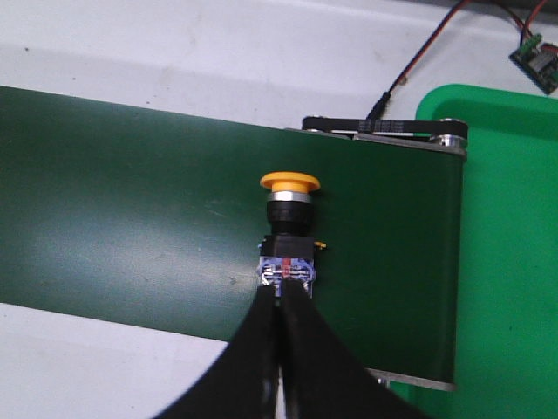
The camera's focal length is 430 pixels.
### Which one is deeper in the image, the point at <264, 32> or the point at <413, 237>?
The point at <264, 32>.

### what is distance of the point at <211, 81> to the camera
38.7 cm.

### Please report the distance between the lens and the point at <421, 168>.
29.4 cm.

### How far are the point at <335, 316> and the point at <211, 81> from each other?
23.5 cm.

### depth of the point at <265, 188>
29.1 cm.

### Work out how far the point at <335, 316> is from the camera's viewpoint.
26.9 cm.

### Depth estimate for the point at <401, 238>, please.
28.2 cm.

